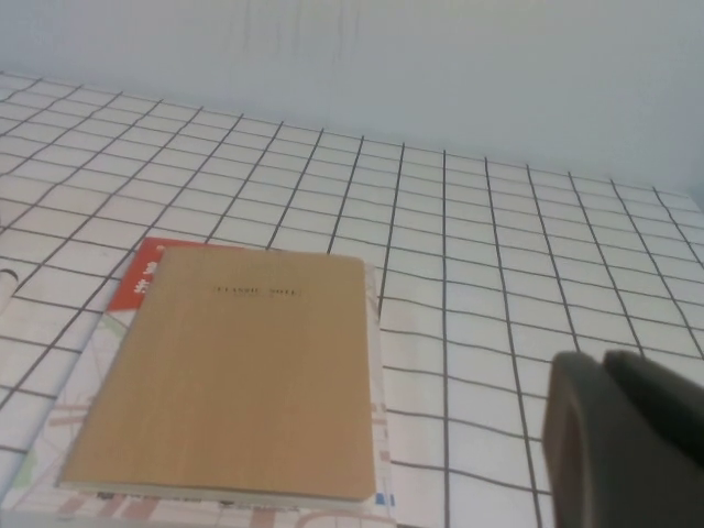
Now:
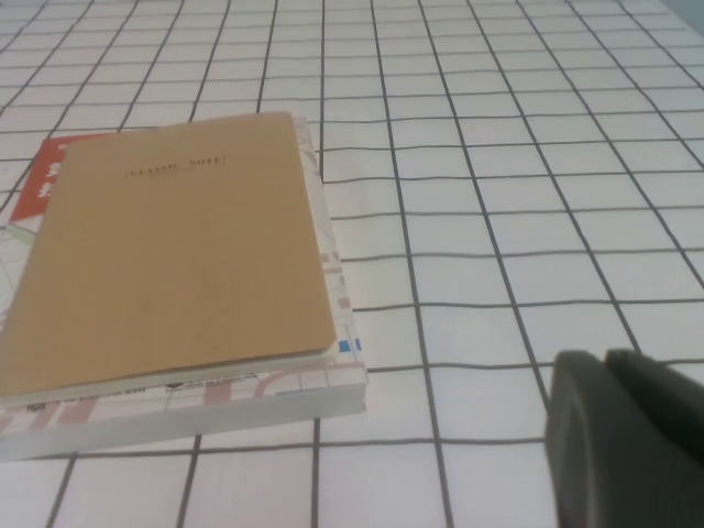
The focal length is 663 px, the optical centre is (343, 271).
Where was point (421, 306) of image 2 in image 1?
[450, 472]
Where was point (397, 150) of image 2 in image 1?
[448, 311]
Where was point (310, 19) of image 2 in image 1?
[388, 167]
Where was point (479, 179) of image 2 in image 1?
[517, 358]
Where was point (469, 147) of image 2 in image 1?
[512, 324]
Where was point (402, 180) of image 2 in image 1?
[448, 343]
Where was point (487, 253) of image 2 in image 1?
[516, 433]
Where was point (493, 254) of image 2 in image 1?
[521, 435]
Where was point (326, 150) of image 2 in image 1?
[385, 297]
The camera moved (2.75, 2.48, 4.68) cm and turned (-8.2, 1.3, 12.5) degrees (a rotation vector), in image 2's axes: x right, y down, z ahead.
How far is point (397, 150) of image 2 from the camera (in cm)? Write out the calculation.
In image 1: (448, 311)
Lens distortion: small
Corrected for the turn = (448, 311) rotated by (8.2, -1.3, -12.5) degrees = (429, 195)
Shift in y = 195 − 150 = 45 px
Pixels from centre = 195 − 271 = -76 px
Depth = (focal length × move down − pixels from centre × move ahead) / shift = (663 × 2.48 − (-76) × 4.68) / 45 = (1644.24 − (-355.68)) / 45 = 1999.92 / 45 = 44.4 cm
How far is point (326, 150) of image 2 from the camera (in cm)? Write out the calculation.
In image 1: (385, 297)
Lens distortion: small
Corrected for the turn = (385, 297) rotated by (8.2, -1.3, -12.5) degrees = (364, 194)
Shift in y = 194 − 150 = 44 px
Pixels from centre = 194 − 271 = -77 px
Depth = (focal length × move down − pixels from centre × move ahead) / shift = (663 × 2.48 − (-77) × 4.68) / 44 = (1644.24 − (-360.36)) / 44 = 2004.6 / 44 = 45.6 cm
